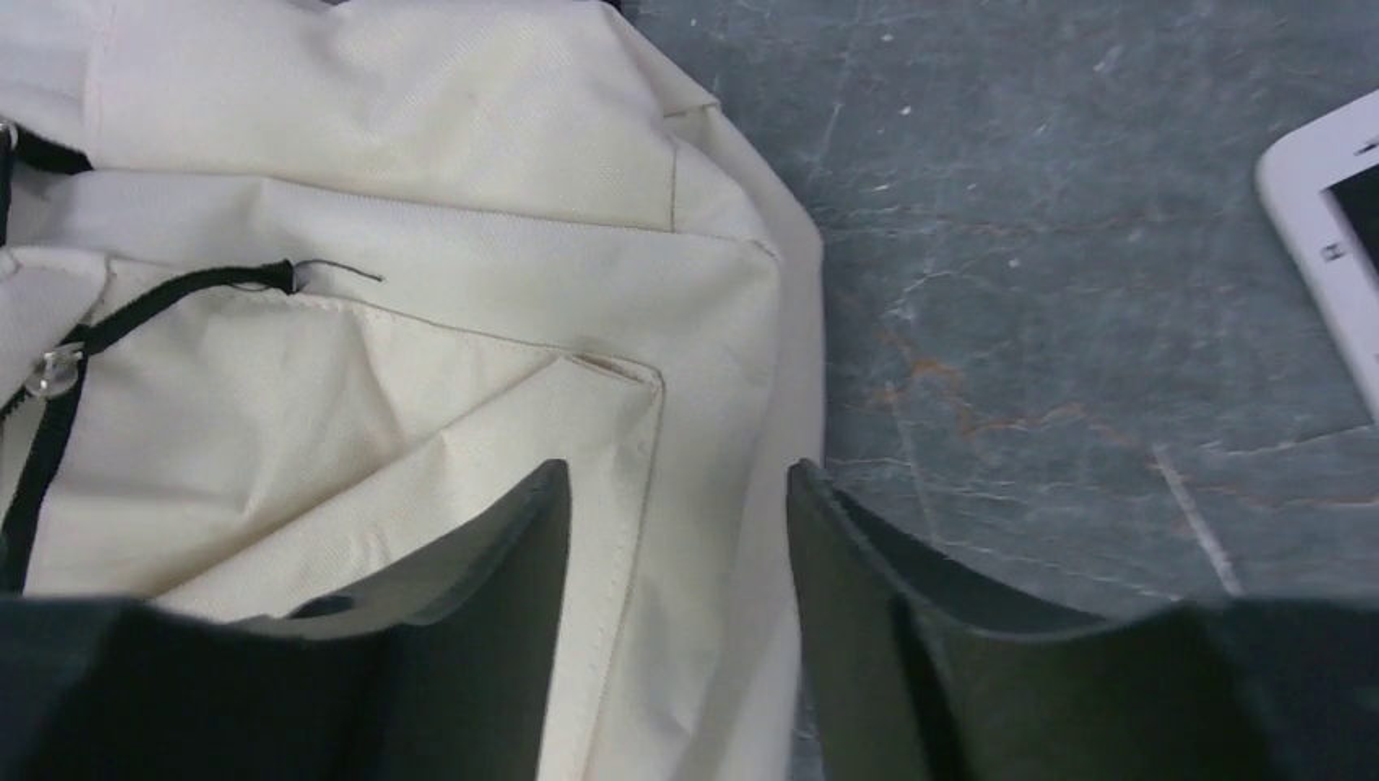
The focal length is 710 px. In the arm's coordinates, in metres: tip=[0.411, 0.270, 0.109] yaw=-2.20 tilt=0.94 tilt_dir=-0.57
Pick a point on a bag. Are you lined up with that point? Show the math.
Bag: at (553, 308)
Spot straight below the gripper: (687, 466)
Gap right in the picture: about -0.033 m
Gap up in the picture: about 0.039 m
Picture right, in the arm's axes = (cos(yaw), sin(yaw)) = (cos(-2.20), sin(-2.20)) = (-0.589, -0.808)
Picture up, in the arm's axes = (-sin(yaw), cos(yaw)) = (0.808, -0.589)
Move = gap right * picture right + gap up * picture up = -0.033 * (-0.589, -0.808) + 0.039 * (0.808, -0.589) = (0.051, 0.004) m
Target = tip + move = (0.411, 0.270) + (0.051, 0.004) = (0.462, 0.274) m
Distance to move = sqrt(0.051^2 + 0.004^2) = 0.051 m
Lined up (within 0.02 m)? 0.051 >= 0.02, so no
